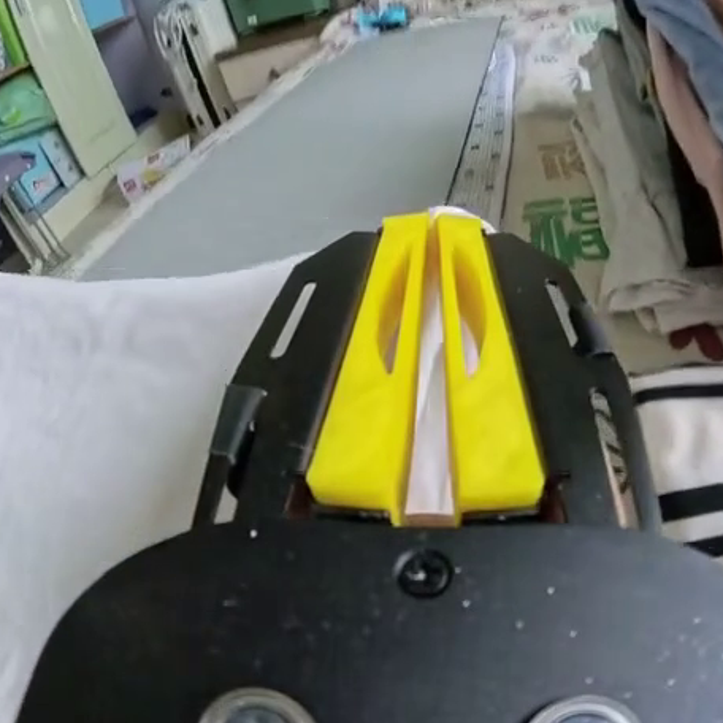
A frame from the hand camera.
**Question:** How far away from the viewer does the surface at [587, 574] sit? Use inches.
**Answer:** About 2.0 in from the camera.

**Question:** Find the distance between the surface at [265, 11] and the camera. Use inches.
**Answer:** It's roughly 64.8 in from the lens.

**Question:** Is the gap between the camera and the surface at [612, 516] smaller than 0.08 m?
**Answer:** yep

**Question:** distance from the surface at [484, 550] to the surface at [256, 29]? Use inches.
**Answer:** Just about 94.2 in.

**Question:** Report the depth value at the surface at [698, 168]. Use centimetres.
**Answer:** Close to 22.9 cm.

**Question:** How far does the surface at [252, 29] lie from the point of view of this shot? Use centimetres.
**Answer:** Around 173.8 cm.

